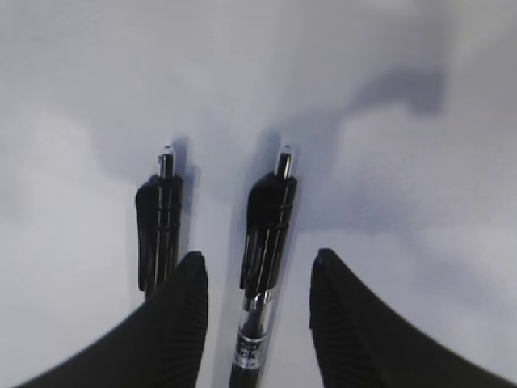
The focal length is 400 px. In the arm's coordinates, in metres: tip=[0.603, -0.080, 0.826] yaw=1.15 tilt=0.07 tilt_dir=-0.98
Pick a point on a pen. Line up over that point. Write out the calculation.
Pen: pixel (271, 196)
Spot straight below the gripper: (257, 225)
Gap right in the picture ≈ 0.005 m
Gap up in the picture ≈ 0.011 m
Picture right, in the arm's axes = (cos(yaw), sin(yaw)) = (cos(1.15), sin(1.15)) = (0.408, 0.913)
Picture up, in the arm's axes = (-sin(yaw), cos(yaw)) = (-0.913, 0.408)
Move = gap right * picture right + gap up * picture up = 0.005 * (0.408, 0.913) + 0.011 * (-0.913, 0.408) = (-0.008, 0.009) m
New position = tip + move = (0.603, -0.080) + (-0.008, 0.009) = (0.595, -0.071) m
Distance to move = sqrt((-0.008)^2 + 0.009^2) = 0.012 m
Lined up before the move (within 0.02 m)? 0.012 < 0.02, so yes
